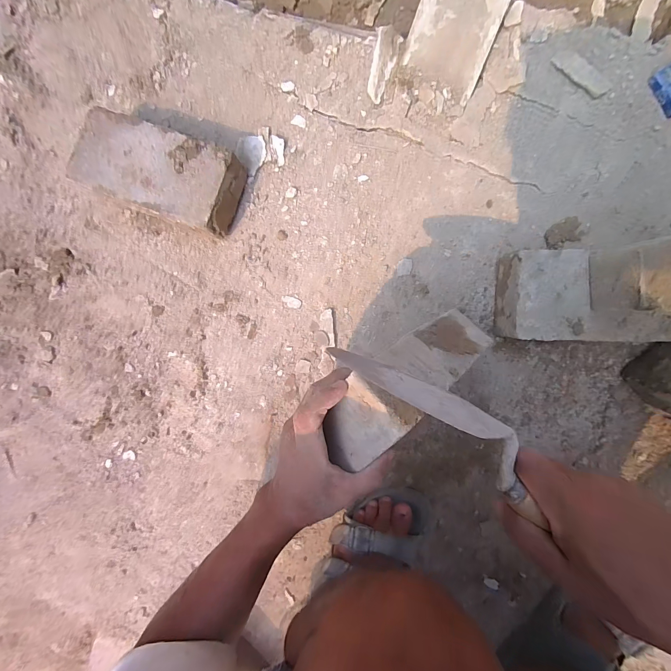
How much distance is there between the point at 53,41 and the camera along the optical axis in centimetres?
47.8

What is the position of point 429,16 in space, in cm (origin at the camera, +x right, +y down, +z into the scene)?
(11.8, -40.1, 40.7)

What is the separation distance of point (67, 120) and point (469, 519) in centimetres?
83.2

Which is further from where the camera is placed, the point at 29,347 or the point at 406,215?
the point at 29,347

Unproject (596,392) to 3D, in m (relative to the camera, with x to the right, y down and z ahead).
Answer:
(0.361, 0.079, 0.449)

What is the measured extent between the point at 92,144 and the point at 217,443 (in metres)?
0.427

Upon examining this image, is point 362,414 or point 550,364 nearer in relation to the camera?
point 362,414

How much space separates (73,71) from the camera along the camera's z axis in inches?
18.81

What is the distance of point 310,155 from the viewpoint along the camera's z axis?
0.447 m

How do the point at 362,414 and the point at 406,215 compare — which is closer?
the point at 362,414

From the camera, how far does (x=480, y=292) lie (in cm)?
44.9

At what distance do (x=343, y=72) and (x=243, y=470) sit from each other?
1.885 ft

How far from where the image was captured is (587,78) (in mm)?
418

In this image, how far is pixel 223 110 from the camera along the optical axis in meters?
0.458

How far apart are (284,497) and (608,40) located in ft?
2.181

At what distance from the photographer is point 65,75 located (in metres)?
0.479

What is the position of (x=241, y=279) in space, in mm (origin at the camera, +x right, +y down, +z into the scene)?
(-133, -80, 460)

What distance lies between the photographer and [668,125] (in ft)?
1.365

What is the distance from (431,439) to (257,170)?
454mm

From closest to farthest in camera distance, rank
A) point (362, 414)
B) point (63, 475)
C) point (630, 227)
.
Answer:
1. point (362, 414)
2. point (630, 227)
3. point (63, 475)

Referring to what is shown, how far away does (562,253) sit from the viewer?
37.7 centimetres

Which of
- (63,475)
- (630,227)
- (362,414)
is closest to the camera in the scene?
(362,414)

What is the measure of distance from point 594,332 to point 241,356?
0.449 metres
